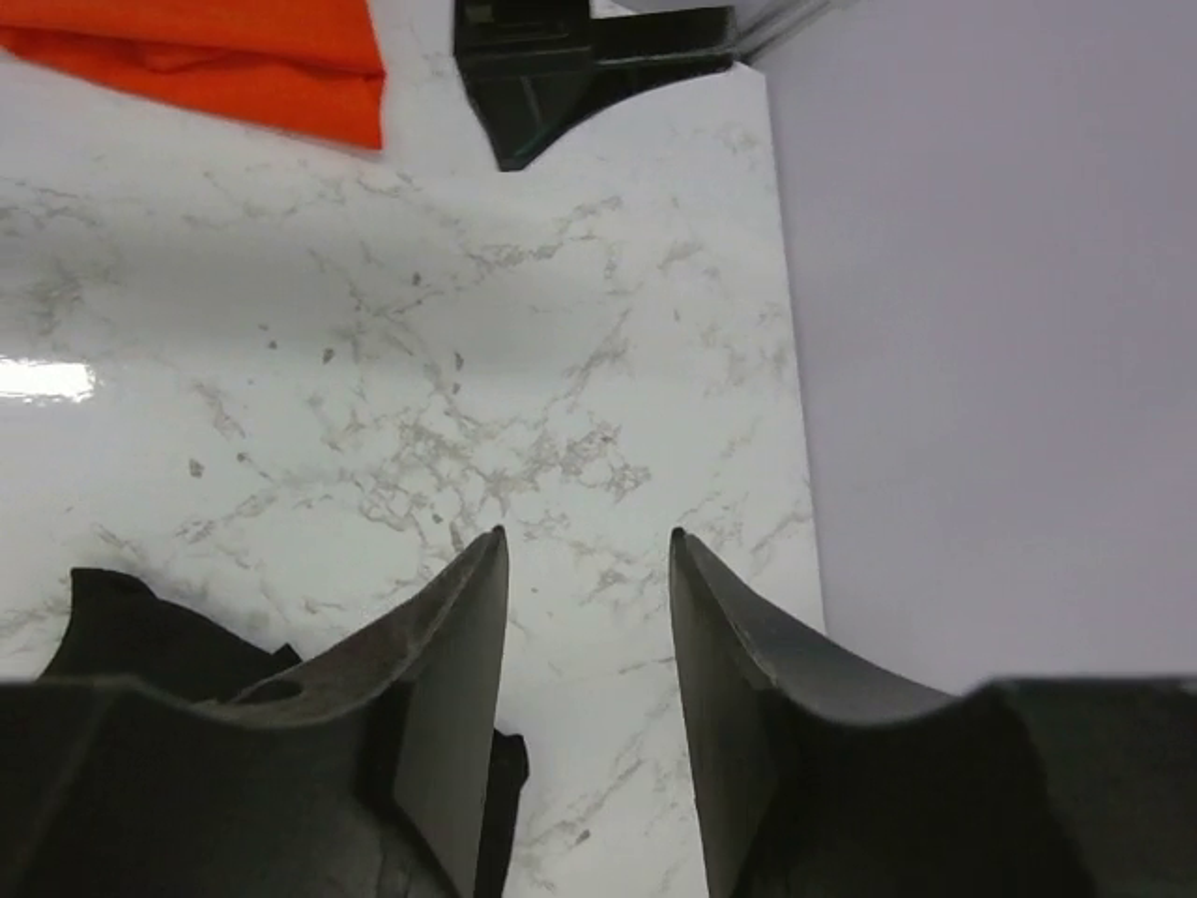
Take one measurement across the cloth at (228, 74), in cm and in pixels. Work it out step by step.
Physical span ~ 17.3 cm
Edges: (77, 74), (384, 74)
Span in pixels = 384 - 77 = 307 px
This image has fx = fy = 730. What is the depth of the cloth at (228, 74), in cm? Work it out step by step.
Depth = focal length * physical span / span in pixels = 730 * 17.3 / 307 = 41.1 cm
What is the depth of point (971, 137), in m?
0.621
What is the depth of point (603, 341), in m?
0.600
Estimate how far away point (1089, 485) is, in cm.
55.5
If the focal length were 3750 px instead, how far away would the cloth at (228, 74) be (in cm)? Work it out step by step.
Depth = focal length * physical span / span in pixels = 3750 * 17.3 / 307 = 211.3 cm
